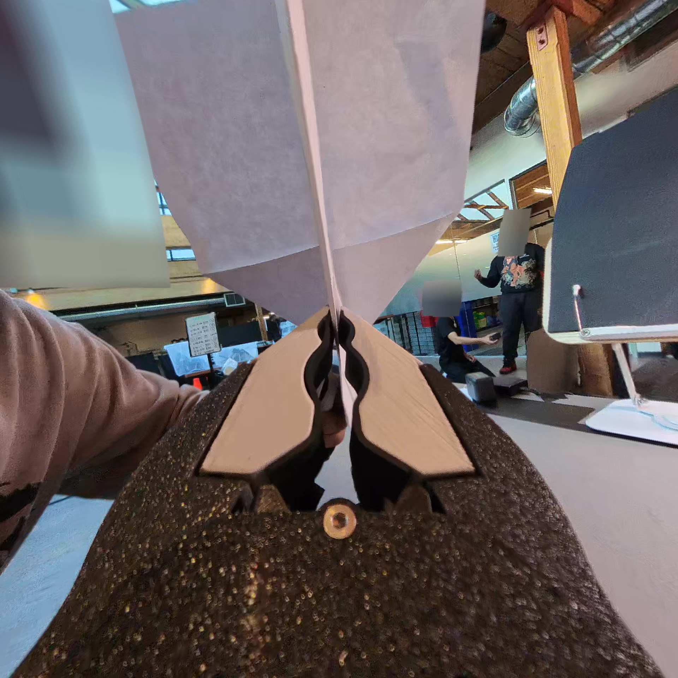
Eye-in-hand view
From the look of it, the surface at column 442, row 95 is 0.105 metres from the camera.
Of the grey table at column 587, row 513 and the surface at column 240, row 58, the camera is closer to the surface at column 240, row 58.
The photo places the surface at column 494, row 156 at a depth of 3.785 metres.
